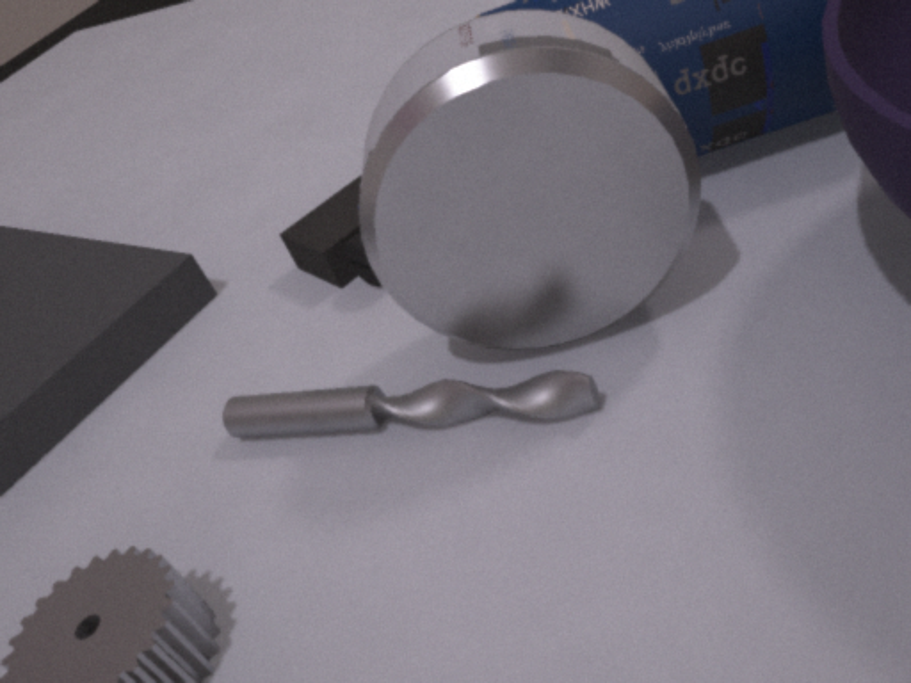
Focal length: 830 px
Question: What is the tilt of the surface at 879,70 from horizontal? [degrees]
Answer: 65

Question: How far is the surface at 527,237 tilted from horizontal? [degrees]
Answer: 90

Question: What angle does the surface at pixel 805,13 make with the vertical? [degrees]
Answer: 23

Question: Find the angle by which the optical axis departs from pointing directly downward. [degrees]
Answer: 53

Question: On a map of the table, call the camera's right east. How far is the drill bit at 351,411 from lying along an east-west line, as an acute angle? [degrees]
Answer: 14

